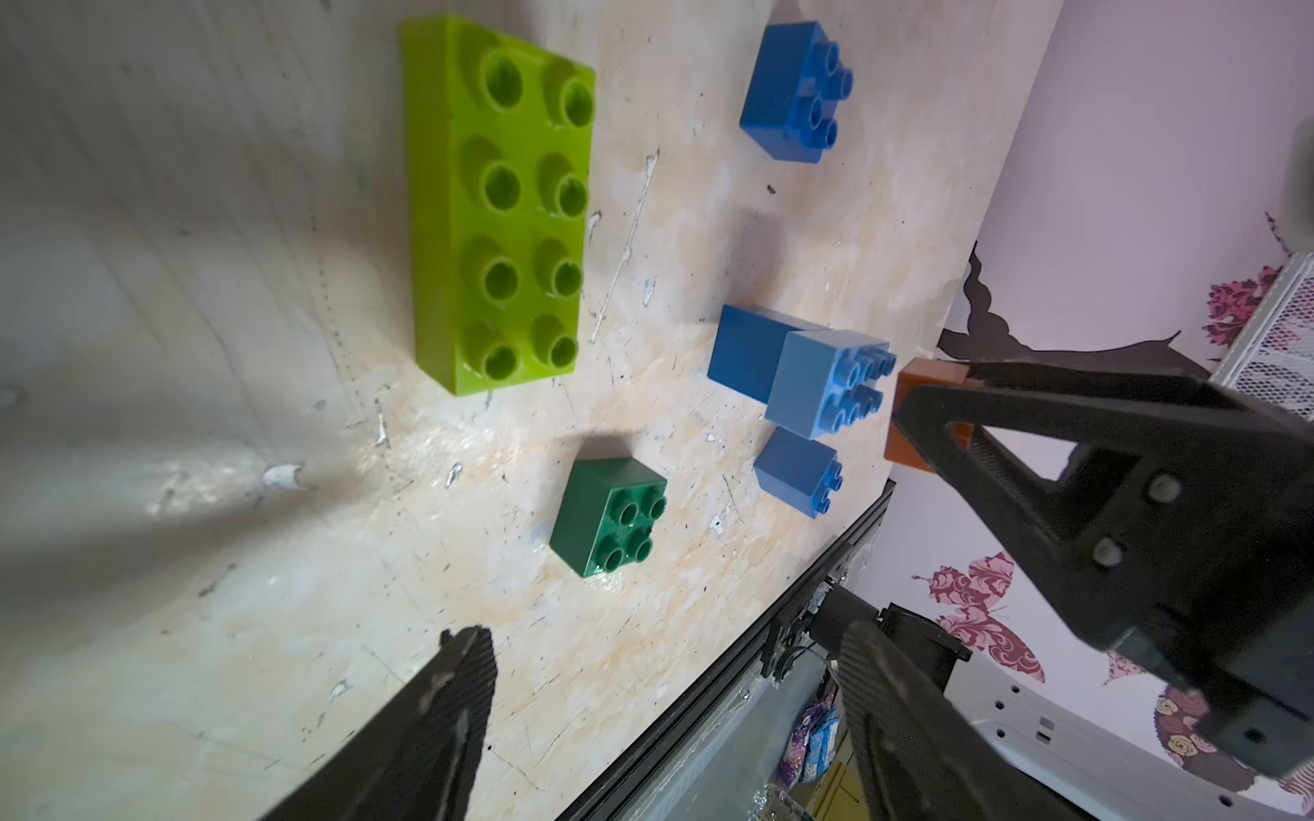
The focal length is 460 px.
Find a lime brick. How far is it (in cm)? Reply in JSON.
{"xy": [499, 100], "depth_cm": 8.2}
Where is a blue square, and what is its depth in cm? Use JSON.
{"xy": [801, 83], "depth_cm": 15.2}
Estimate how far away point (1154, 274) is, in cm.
53.4
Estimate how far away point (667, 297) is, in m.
0.166
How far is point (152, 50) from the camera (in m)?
0.064
